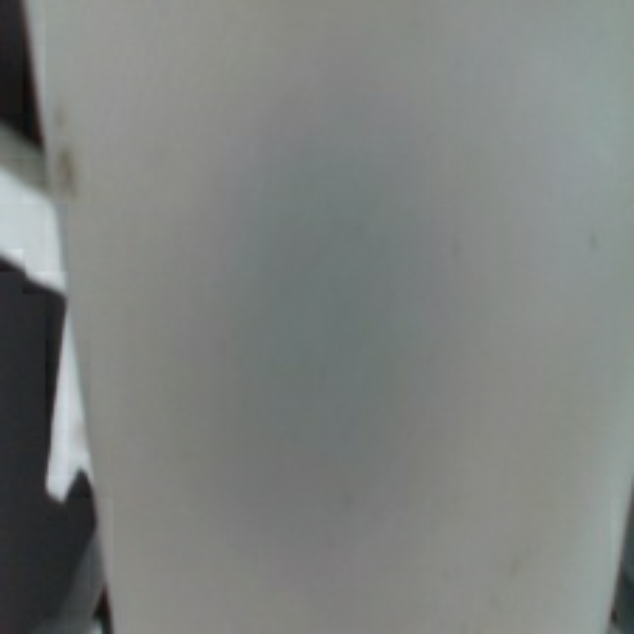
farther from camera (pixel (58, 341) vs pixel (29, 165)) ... Pixel (58, 341)
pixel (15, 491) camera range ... 255 mm
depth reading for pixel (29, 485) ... 254 mm
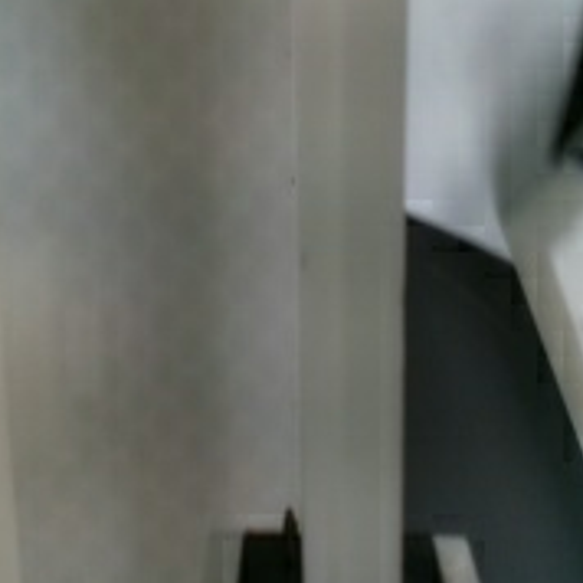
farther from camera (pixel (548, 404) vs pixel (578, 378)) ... Pixel (548, 404)
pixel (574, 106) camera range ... 136 mm
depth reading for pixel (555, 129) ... 137 mm
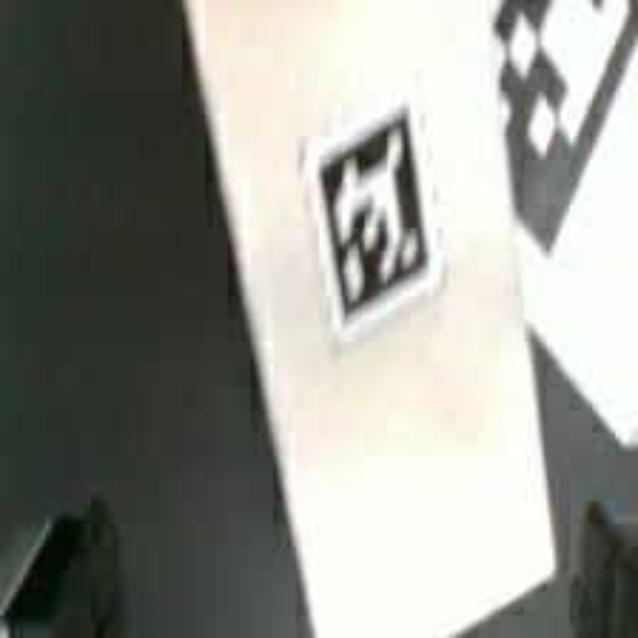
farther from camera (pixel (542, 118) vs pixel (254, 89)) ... Pixel (542, 118)
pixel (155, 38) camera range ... 118 mm
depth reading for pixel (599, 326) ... 136 mm
